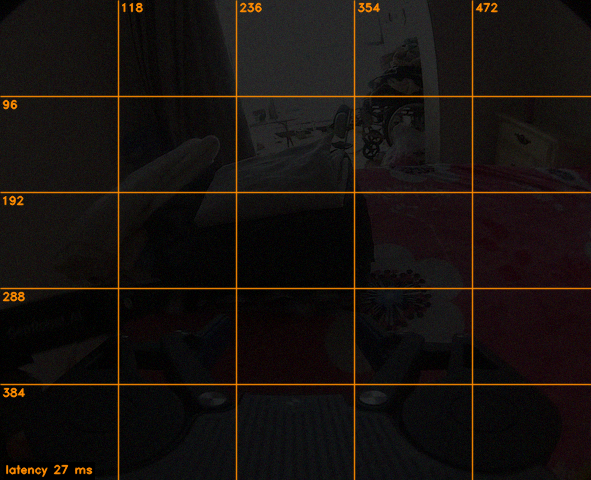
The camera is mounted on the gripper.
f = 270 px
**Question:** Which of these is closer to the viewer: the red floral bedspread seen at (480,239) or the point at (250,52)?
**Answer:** The red floral bedspread seen at (480,239).

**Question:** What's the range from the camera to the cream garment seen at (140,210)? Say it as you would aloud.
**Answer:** Fourteen inches.

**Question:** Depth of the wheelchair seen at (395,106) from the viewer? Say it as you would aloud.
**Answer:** Seventy-one inches.

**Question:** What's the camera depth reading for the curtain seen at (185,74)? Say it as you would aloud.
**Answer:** Forty-nine inches.

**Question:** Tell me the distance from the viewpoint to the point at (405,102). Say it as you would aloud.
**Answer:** Sixty-eight inches.

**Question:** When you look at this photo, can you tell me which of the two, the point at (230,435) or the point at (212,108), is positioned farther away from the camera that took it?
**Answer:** The point at (212,108).

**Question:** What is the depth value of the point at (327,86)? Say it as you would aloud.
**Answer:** One hundred eight inches.

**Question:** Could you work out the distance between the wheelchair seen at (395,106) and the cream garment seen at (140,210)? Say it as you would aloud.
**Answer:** Eighty inches.

